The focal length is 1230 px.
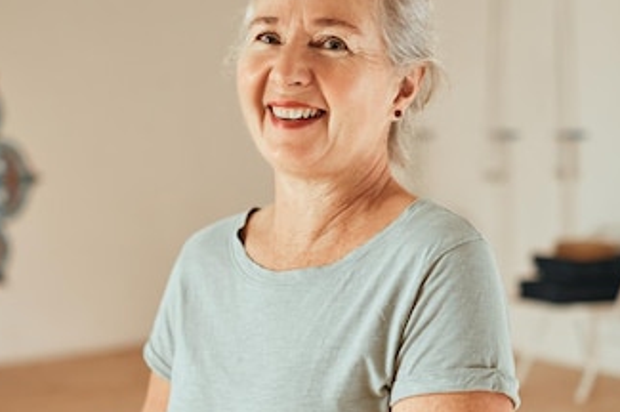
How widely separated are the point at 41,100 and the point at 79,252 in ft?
3.06

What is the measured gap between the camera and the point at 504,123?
22.7 feet

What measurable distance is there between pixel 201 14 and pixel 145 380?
2.44 m

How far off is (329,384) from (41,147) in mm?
6287

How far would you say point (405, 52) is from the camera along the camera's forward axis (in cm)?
124

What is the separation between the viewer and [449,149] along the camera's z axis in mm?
7307

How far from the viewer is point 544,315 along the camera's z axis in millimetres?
6678

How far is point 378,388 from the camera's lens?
3.69 ft

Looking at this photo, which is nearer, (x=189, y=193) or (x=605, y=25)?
(x=605, y=25)

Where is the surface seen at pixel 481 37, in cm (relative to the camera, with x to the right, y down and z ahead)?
(97, -96, 704)

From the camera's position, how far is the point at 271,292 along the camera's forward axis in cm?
122

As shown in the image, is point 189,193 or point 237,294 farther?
point 189,193

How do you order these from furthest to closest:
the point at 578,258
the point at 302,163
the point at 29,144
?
the point at 29,144 → the point at 578,258 → the point at 302,163

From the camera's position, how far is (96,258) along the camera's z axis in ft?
24.4

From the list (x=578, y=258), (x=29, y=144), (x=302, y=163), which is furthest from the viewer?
(x=29, y=144)

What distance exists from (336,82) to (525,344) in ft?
19.2

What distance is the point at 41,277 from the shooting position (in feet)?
23.7

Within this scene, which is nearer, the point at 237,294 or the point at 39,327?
the point at 237,294

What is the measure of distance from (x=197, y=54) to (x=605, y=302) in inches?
125

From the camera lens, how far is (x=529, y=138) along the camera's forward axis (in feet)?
22.2

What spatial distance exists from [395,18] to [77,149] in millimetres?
6279

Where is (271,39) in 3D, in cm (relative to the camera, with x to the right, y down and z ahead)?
(-4, -17, 123)

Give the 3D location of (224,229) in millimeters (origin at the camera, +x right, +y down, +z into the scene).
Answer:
(-96, 27, 1365)
